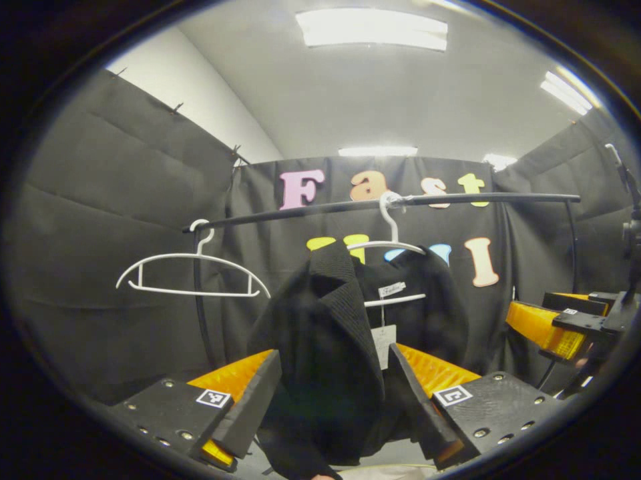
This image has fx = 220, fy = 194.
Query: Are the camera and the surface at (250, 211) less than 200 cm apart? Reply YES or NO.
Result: YES
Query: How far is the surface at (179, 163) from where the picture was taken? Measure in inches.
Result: About 34.2 in.
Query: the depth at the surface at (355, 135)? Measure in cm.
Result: 243.4 cm or so.
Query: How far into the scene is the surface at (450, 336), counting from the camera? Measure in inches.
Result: I'd estimate 10.4 in.
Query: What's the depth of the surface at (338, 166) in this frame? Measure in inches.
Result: Estimated at 50.6 in.
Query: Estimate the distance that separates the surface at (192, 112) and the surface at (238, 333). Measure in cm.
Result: Estimated: 164.0 cm.
